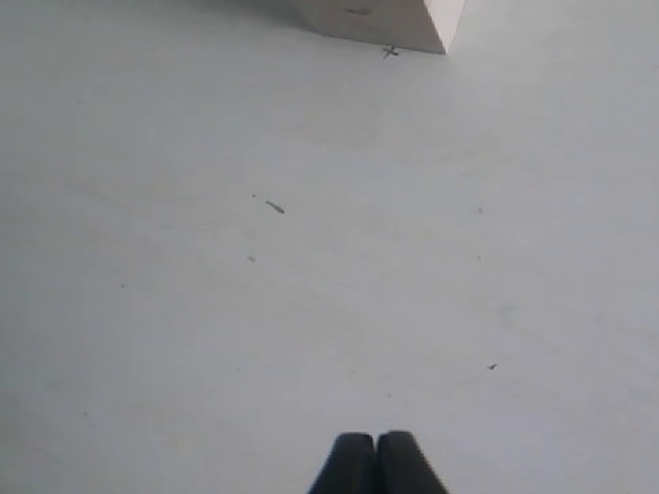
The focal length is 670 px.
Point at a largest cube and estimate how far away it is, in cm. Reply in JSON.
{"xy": [383, 20], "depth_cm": 34.3}
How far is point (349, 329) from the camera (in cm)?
35.2
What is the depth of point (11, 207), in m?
0.445
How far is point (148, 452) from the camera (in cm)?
38.2
